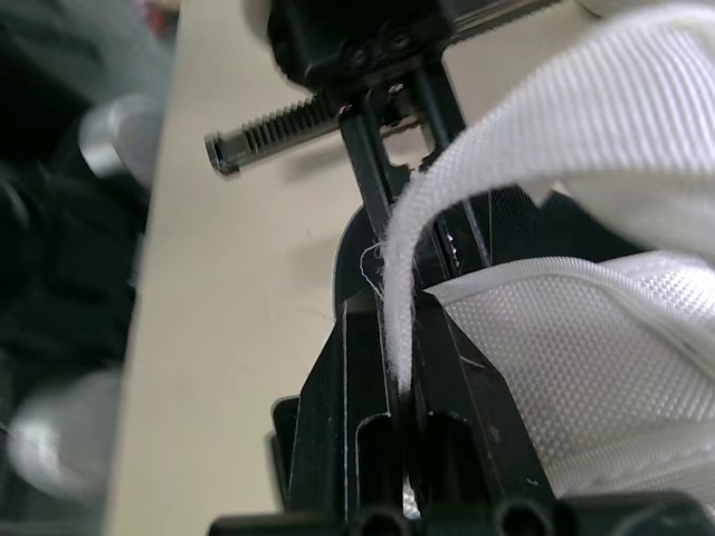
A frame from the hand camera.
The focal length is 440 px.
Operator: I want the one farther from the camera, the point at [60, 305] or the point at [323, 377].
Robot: The point at [60, 305].
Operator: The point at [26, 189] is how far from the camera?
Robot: 285 millimeters.
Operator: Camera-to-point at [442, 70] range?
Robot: 112 millimeters.
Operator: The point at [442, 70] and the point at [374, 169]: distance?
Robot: 30 millimeters.
